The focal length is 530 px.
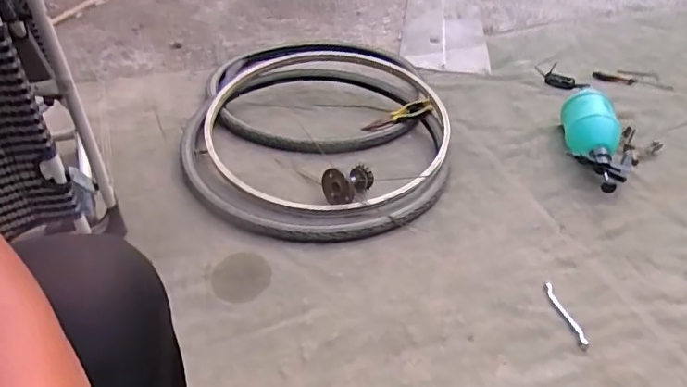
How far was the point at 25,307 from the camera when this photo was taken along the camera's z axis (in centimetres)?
24.9

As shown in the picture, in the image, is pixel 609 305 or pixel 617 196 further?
pixel 617 196

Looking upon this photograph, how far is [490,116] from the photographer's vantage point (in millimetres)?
1398

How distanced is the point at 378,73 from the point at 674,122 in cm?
77.6

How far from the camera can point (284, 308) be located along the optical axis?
0.938 m

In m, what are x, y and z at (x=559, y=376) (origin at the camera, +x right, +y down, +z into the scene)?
(0.346, 0.293, 0.849)

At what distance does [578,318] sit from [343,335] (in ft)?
1.375

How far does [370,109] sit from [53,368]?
1257 millimetres

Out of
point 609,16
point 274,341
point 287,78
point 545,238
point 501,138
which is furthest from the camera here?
point 609,16

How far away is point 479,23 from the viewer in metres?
1.713

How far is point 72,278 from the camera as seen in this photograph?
0.374m

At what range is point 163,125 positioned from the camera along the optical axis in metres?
1.406

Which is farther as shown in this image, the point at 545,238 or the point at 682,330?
the point at 545,238

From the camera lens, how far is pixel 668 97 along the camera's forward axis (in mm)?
1453

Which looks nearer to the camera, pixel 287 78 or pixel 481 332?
pixel 481 332

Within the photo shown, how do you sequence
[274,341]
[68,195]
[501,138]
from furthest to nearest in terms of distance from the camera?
1. [501,138]
2. [274,341]
3. [68,195]

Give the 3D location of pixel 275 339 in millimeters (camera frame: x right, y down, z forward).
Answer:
(-116, 248, 903)

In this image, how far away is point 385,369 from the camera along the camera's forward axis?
866 mm

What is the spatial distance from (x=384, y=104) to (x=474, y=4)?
26.90 inches

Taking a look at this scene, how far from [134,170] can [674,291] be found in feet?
3.775

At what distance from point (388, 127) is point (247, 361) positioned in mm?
693

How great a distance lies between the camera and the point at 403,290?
3.212 feet

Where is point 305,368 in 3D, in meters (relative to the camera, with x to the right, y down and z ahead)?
(-0.062, 0.283, 0.855)
